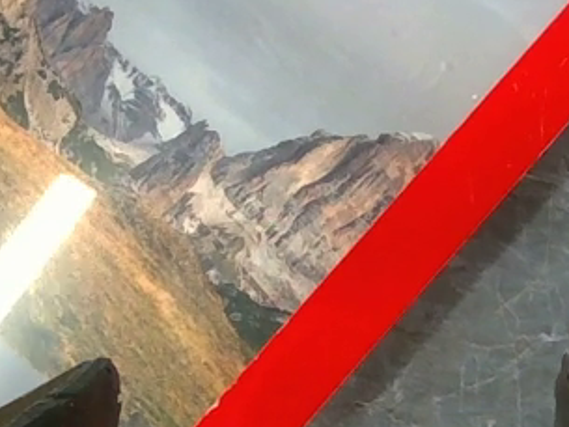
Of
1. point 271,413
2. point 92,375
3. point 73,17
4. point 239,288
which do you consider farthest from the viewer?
point 73,17

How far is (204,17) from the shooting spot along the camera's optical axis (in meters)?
0.238

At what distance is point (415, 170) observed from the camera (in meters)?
0.210

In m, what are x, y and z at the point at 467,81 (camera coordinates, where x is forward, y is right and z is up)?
(0.210, 0.048, 0.034)

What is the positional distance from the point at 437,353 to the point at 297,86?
0.267 feet

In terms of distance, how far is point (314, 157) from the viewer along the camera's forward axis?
217 millimetres

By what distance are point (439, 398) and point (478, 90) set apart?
8.1 cm

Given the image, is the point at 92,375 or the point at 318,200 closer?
the point at 92,375

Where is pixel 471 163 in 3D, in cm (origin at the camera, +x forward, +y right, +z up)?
(20.4, 4.8, 1.3)

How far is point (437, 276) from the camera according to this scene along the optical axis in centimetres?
21.4

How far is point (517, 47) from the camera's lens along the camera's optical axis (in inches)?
8.26

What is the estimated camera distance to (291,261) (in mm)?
214

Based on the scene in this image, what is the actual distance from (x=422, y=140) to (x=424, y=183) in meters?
0.013

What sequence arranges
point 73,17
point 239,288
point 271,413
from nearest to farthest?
1. point 271,413
2. point 239,288
3. point 73,17

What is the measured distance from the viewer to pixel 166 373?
0.712 ft

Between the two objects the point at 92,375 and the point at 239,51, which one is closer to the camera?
the point at 92,375

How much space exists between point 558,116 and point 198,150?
0.097 meters

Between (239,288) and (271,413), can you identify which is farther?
(239,288)

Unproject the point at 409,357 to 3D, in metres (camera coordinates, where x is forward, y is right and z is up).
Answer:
(0.209, 0.033, -0.038)

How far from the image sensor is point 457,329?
20.9 centimetres

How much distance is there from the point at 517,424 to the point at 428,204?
61 millimetres

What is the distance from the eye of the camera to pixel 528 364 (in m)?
0.204

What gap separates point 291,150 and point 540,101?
0.216 feet
